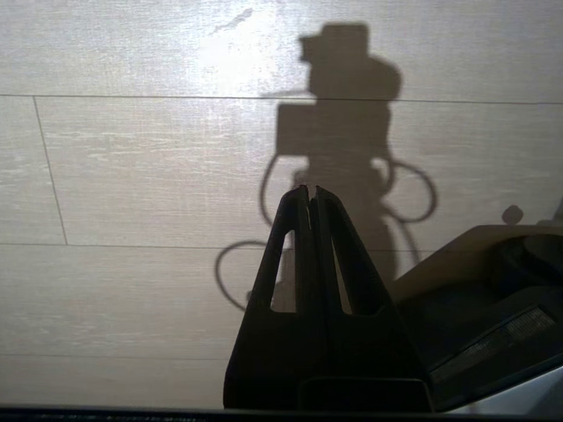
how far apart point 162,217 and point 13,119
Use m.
roughly 0.210 metres
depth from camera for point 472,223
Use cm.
Roughly 50.9 centimetres from the viewpoint.
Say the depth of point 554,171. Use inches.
It's about 19.0 inches away.
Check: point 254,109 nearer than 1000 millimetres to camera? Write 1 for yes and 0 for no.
1
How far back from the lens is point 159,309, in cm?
Maybe 56.5 centimetres.
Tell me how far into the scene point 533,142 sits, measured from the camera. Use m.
Close to 0.469 metres.
